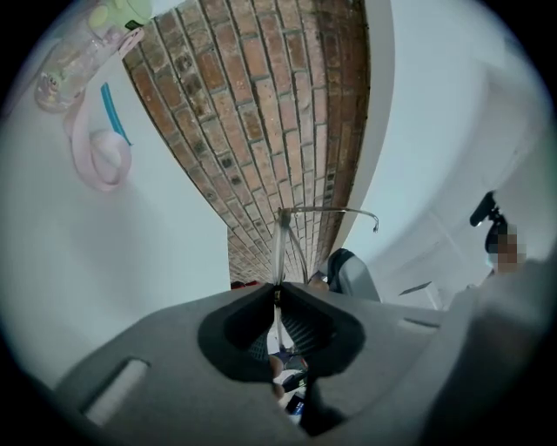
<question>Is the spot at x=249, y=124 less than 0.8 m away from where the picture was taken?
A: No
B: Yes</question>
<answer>B</answer>
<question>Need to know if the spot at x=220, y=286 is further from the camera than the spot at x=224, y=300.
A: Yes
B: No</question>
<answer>A</answer>
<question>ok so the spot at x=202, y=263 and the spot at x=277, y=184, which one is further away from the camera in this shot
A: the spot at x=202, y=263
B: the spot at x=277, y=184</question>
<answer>B</answer>
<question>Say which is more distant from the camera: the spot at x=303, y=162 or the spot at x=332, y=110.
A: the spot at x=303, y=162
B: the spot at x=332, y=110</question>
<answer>A</answer>
